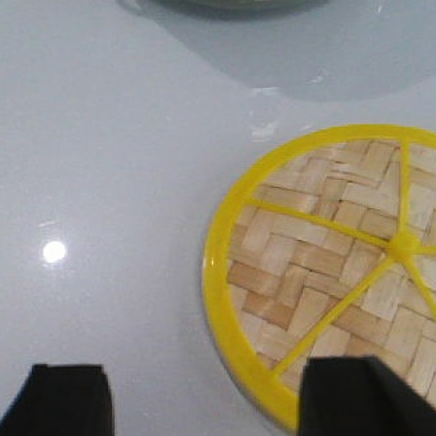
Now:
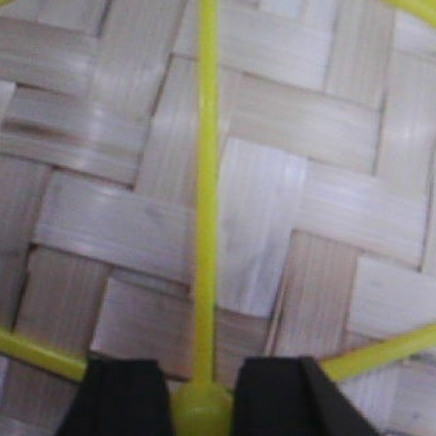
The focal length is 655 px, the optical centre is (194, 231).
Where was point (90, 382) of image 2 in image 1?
on the gripper
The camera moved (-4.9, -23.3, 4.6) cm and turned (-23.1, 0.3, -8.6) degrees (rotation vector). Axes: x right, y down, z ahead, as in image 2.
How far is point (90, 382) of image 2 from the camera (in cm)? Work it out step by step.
Same point in image 1: it moves with the camera, so can't triangulate
Depth by eye ≈ 10.2 cm
